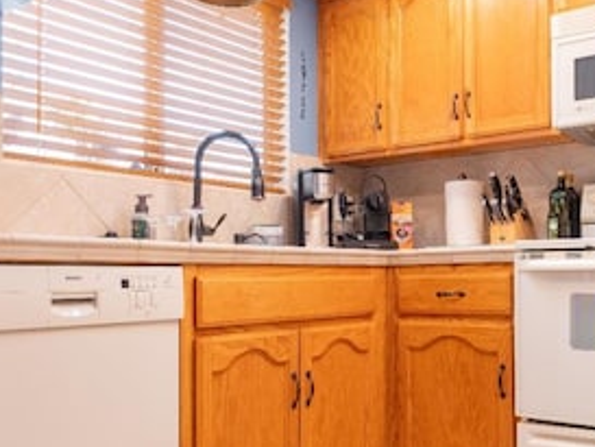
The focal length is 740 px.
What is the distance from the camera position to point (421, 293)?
8.43 feet

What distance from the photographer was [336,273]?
2438mm

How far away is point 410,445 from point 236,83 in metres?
1.60

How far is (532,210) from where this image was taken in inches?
116

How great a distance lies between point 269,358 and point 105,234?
753 mm

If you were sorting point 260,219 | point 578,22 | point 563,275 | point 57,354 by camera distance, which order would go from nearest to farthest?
point 57,354 < point 563,275 < point 578,22 < point 260,219

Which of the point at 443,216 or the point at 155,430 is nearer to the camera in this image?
the point at 155,430

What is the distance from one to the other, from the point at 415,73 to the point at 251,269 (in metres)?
1.36

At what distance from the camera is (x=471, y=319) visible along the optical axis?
7.97 ft

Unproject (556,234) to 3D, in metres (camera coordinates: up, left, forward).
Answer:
(-0.04, -0.98, 2.72)

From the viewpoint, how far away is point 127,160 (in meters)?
2.74

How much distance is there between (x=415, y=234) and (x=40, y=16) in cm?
167

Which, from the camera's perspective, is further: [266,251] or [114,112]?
[114,112]

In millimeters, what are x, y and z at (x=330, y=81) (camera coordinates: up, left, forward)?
(619, -160, 3415)

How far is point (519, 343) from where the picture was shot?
7.41 feet

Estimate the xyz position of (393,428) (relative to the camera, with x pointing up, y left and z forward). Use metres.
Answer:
(-0.74, -0.35, 2.61)

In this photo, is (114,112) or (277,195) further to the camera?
(277,195)

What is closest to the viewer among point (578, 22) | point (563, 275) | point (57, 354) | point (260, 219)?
point (57, 354)

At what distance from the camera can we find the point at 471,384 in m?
2.41

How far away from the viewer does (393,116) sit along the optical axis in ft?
10.4

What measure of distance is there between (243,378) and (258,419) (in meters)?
0.14

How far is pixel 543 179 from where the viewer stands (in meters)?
2.92

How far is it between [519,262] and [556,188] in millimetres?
648
